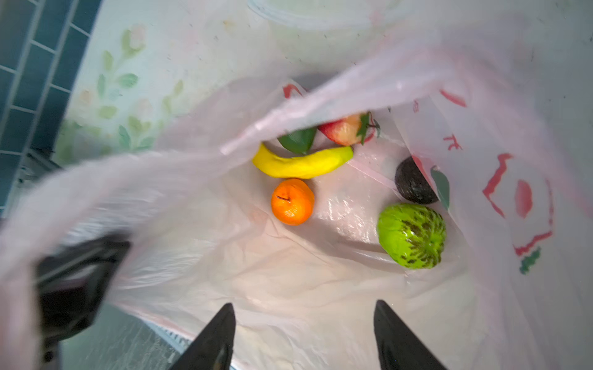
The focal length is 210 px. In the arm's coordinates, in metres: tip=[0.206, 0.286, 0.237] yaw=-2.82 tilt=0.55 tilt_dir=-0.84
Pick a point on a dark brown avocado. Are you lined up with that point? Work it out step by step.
Dark brown avocado: at (412, 186)
Going straight down, the gripper lands at: (334, 232)
Offset right in the image ≈ 0.097 m
Offset up in the image ≈ 0.061 m
Image right, in the arm's axes = (cos(yaw), sin(yaw)) = (cos(-2.82), sin(-2.82)) = (-0.949, -0.316)
Image up, in the arm's axes = (-sin(yaw), cos(yaw)) = (0.316, -0.949)
Move = offset right · image right + offset up · image up = 0.097 · (-0.949, -0.316) + 0.061 · (0.316, -0.949) = (-0.073, -0.089) m
New position = tip + move = (0.206, 0.286) + (-0.073, -0.089) = (0.133, 0.197) m
Distance to move = √((-0.073)² + (-0.089)²) = 0.115 m
Lined up (within 0.02 m)? 0.115 ≥ 0.02, so no
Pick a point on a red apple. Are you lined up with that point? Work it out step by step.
Red apple: at (346, 129)
Going straight down, the gripper lands at: (334, 232)
Offset right in the image ≈ 0.020 m
Offset up in the image ≈ 0.129 m
Image right, in the arm's axes = (cos(yaw), sin(yaw)) = (cos(-2.82), sin(-2.82)) = (-0.949, -0.316)
Image up, in the arm's axes = (-sin(yaw), cos(yaw)) = (0.316, -0.949)
Move = offset right · image right + offset up · image up = 0.020 · (-0.949, -0.316) + 0.129 · (0.316, -0.949) = (0.022, -0.129) m
New position = tip + move = (0.206, 0.286) + (0.022, -0.129) = (0.228, 0.157) m
Distance to move = √(0.022² + (-0.129)²) = 0.131 m
Lined up (within 0.02 m)? 0.131 ≥ 0.02, so no
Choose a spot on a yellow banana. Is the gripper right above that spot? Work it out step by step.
Yellow banana: at (301, 165)
Going straight down, the gripper lands at: (334, 232)
Offset right in the image ≈ -0.043 m
Offset up in the image ≈ 0.090 m
Image right, in the arm's axes = (cos(yaw), sin(yaw)) = (cos(-2.82), sin(-2.82)) = (-0.949, -0.316)
Image up, in the arm's axes = (-sin(yaw), cos(yaw)) = (0.316, -0.949)
Move = offset right · image right + offset up · image up = -0.043 · (-0.949, -0.316) + 0.090 · (0.316, -0.949) = (0.069, -0.072) m
New position = tip + move = (0.206, 0.286) + (0.069, -0.072) = (0.275, 0.214) m
Distance to move = √(0.069² + (-0.072)²) = 0.100 m
Lined up (within 0.02 m)? 0.100 ≥ 0.02, so no
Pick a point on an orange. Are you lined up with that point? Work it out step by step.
Orange: at (292, 202)
Going straight down, the gripper lands at: (334, 232)
Offset right in the image ≈ -0.052 m
Offset up in the image ≈ 0.041 m
Image right, in the arm's axes = (cos(yaw), sin(yaw)) = (cos(-2.82), sin(-2.82)) = (-0.949, -0.316)
Image up, in the arm's axes = (-sin(yaw), cos(yaw)) = (0.316, -0.949)
Move = offset right · image right + offset up · image up = -0.052 · (-0.949, -0.316) + 0.041 · (0.316, -0.949) = (0.062, -0.022) m
New position = tip + move = (0.206, 0.286) + (0.062, -0.022) = (0.268, 0.264) m
Distance to move = √(0.062² + (-0.022)²) = 0.066 m
Lined up (within 0.02 m)? 0.066 ≥ 0.02, so no
